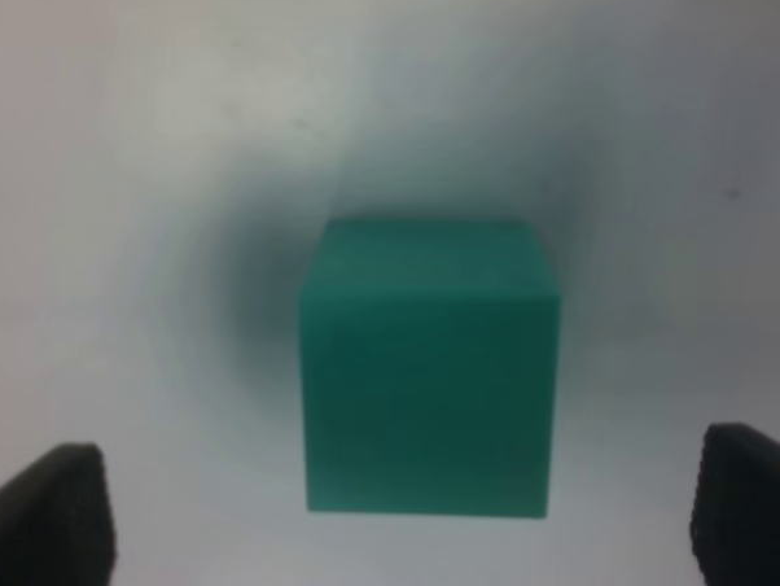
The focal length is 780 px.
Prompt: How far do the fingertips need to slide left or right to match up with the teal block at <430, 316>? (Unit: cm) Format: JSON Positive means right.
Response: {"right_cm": 0.6}

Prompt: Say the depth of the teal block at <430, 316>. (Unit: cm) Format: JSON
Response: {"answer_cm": 11.8}

